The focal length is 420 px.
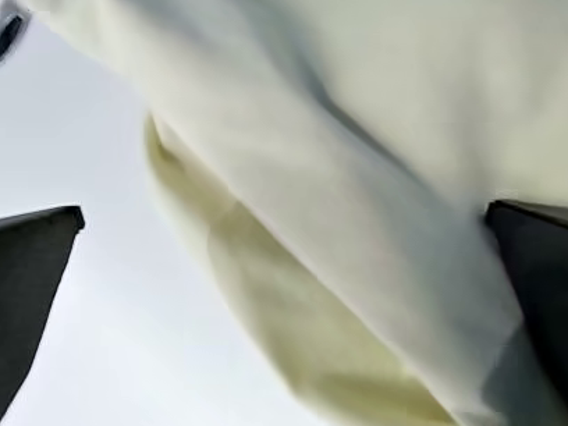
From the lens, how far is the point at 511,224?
82 mm

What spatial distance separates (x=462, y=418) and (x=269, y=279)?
0.174 feet

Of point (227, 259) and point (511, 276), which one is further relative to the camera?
point (227, 259)

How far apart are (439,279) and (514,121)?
0.042 m

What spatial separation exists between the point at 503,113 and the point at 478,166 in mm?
14

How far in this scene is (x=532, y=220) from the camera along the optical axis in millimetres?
77

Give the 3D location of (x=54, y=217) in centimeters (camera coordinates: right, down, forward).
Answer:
(-5.0, 0.1, 9.7)

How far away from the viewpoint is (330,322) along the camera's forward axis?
100 millimetres

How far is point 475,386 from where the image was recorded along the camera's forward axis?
78 millimetres

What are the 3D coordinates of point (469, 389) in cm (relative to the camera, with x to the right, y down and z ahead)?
(3.5, 3.4, 7.8)

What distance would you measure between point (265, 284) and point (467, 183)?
5.5 centimetres

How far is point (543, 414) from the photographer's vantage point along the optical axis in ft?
0.236

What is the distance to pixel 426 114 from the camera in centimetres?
10.1

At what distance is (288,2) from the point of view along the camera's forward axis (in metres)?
0.133

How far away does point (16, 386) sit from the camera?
0.272ft

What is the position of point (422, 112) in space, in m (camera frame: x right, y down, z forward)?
(0.034, -0.025, 0.102)

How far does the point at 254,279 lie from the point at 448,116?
0.209ft

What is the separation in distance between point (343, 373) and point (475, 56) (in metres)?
0.084

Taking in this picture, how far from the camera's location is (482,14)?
0.332 feet
